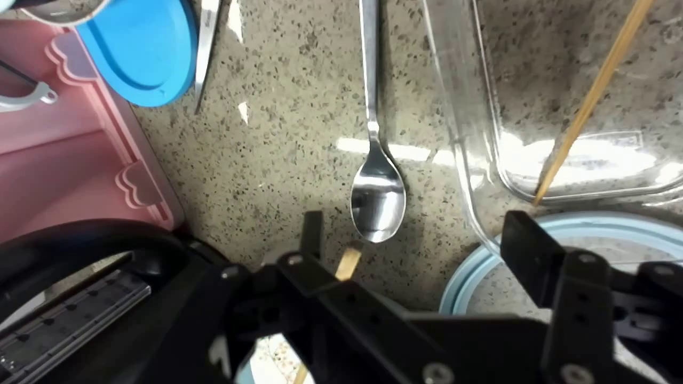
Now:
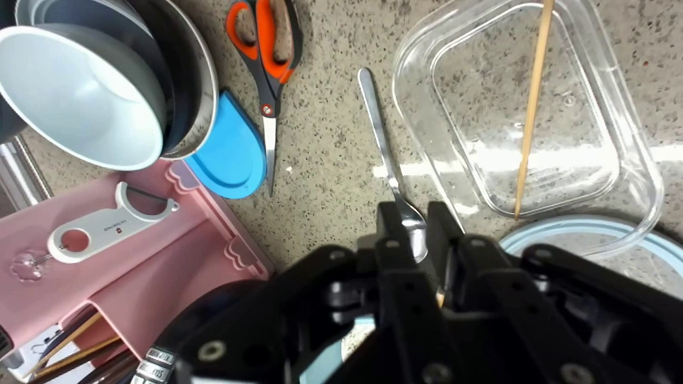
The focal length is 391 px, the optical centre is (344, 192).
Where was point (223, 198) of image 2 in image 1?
[129, 104]
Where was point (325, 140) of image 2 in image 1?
[287, 41]
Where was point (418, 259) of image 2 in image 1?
[386, 233]
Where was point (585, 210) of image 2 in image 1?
[638, 209]
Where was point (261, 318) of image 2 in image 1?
on the gripper
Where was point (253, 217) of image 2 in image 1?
[168, 140]
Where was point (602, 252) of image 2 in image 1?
hidden
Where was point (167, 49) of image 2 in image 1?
out of view
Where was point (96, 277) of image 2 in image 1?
out of view
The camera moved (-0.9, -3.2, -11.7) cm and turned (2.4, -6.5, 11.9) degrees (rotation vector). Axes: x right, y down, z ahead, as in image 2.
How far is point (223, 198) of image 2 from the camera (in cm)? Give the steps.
Same point in image 1: (129, 104)
Lens distortion: small
With the camera's turn undone = (129, 104) rotated by (-2.4, 6.5, -11.9) degrees = (174, 164)
Shift in x = 174 − 223 = -49 px
Pixels from centre = 174 − 344 = -170 px
Depth = (focal length × move right − pixels from centre × move ahead) ÷ shift = (391 × (-0.9) − (-170) × (-11.7)) ÷ (-49) = (-351.9 − 1989) ÷ (-49) = -2340.9 ÷ (-49) = 47.8 cm
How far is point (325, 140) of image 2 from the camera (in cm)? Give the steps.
Same point in image 1: (287, 41)
Lens distortion: small
With the camera's turn undone = (287, 41) rotated by (-2.4, 6.5, -11.9) degrees = (305, 71)
Shift in y = 71 − 140 = -69 px
Pixels from centre = 71 − 192 = -121 px
Depth = (focal length × move down − pixels from centre × move ahead) ÷ shift = (391 × (-3.2) − (-121) × (-11.7)) ÷ (-69) = (-1251.2 − 1415.7) ÷ (-69) = -2666.9 ÷ (-69) = 38.7 cm
